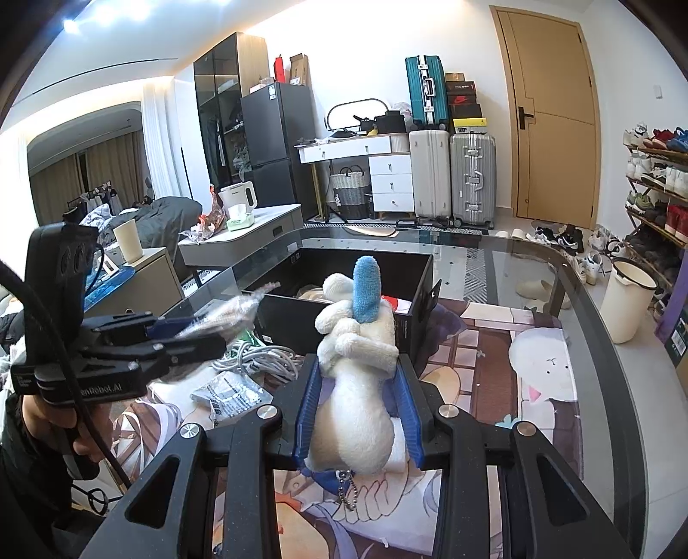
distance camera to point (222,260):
3.9 ft
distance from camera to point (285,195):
7.7 ft
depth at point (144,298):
2.0 ft
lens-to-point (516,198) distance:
6.6 ft
